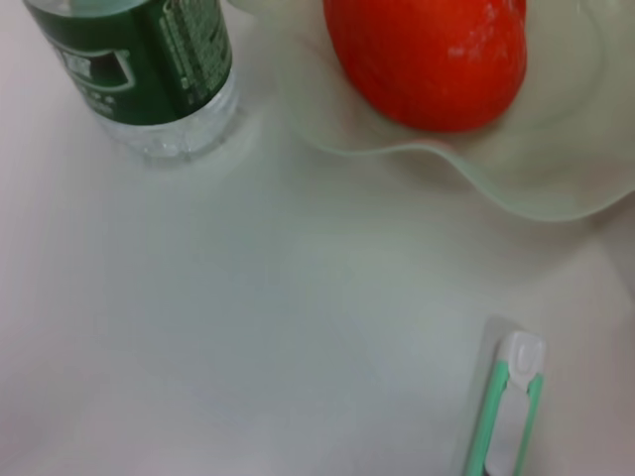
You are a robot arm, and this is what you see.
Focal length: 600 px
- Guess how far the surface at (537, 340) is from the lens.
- 21.1 cm.
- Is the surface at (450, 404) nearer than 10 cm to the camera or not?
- No.
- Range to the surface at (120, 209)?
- 23.7 cm.
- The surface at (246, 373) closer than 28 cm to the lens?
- Yes.
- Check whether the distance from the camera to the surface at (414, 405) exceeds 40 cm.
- No.
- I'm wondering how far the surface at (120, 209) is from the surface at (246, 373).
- 8.3 cm.
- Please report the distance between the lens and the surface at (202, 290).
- 22.2 cm.
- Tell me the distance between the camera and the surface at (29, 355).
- 21.4 cm.
